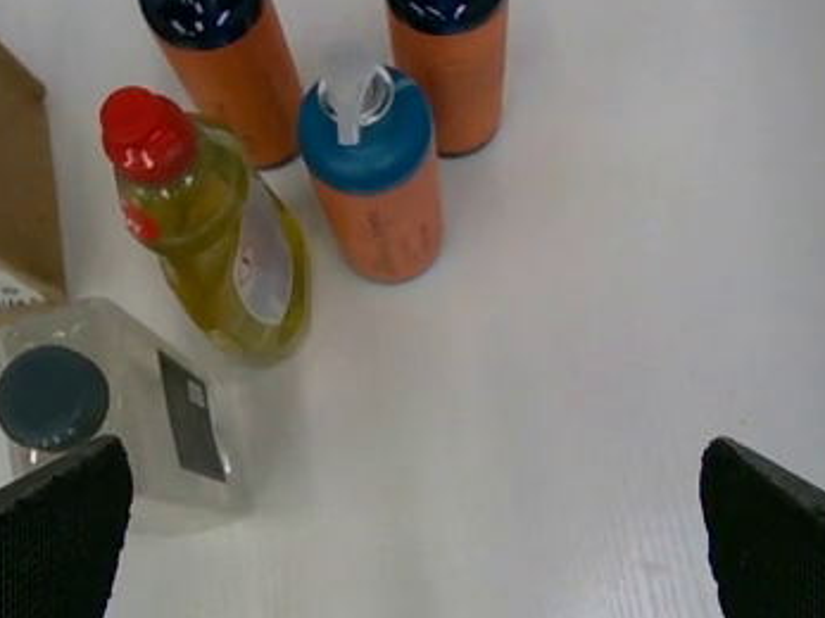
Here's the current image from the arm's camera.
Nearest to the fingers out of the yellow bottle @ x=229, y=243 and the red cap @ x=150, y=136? That's the red cap.
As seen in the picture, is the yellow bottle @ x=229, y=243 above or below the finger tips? In the picture, the yellow bottle @ x=229, y=243 is above the finger tips.
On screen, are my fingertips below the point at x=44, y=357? Yes.
